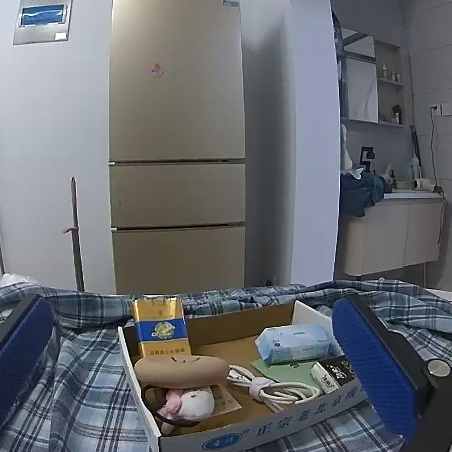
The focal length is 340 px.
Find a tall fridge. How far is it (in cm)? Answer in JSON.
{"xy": [177, 119], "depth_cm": 125.5}
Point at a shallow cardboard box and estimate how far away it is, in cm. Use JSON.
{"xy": [225, 336], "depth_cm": 39.9}
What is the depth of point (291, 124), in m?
1.457
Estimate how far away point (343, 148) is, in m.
1.501
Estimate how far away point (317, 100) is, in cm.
141.6
